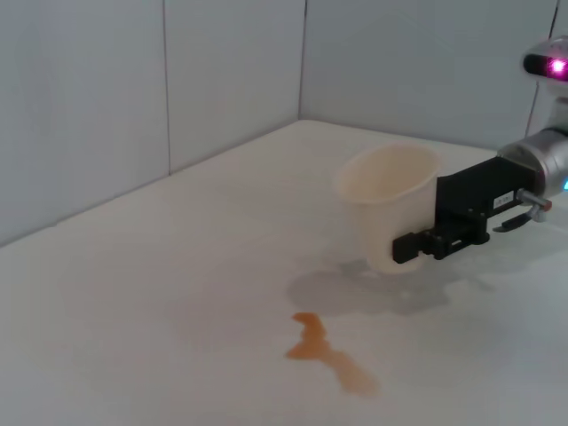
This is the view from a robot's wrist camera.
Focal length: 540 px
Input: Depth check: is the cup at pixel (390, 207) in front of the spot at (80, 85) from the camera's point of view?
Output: yes
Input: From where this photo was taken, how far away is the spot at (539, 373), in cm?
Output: That's 38.1 centimeters.
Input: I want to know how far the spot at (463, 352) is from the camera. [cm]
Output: Approximately 39.7 centimeters.
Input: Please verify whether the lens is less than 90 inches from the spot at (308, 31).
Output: yes
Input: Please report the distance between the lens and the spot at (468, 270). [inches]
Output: About 20.1 inches.
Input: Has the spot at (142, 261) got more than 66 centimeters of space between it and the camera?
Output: no
